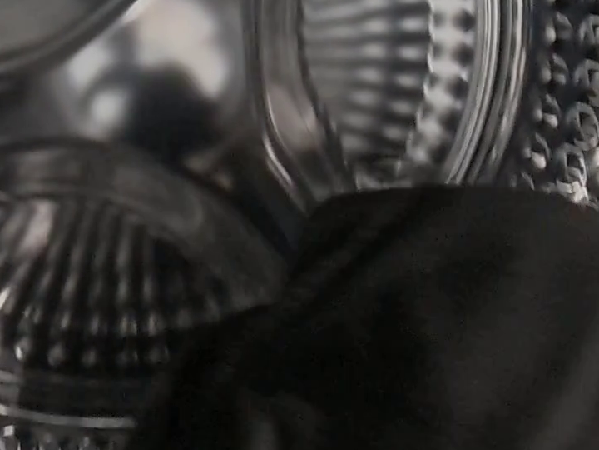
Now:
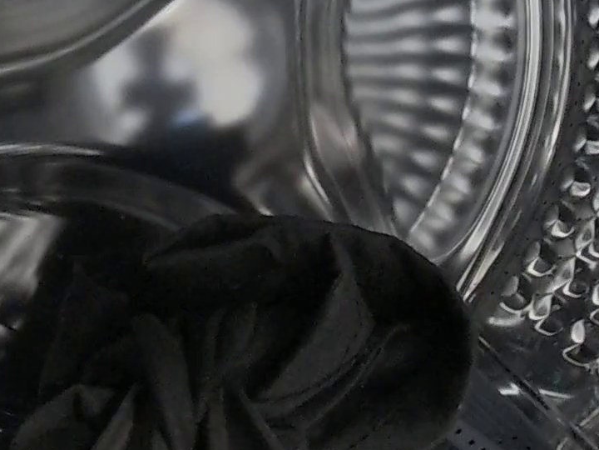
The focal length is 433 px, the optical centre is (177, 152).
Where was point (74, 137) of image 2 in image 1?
[52, 131]
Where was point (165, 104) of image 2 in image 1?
[135, 96]
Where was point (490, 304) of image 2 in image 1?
hidden
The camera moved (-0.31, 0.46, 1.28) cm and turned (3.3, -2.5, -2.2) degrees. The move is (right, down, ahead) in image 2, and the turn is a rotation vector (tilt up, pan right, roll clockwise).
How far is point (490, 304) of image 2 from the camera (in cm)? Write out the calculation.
Match in image 1: hidden, so can't triangulate
Depth by eye ≈ 24.7 cm
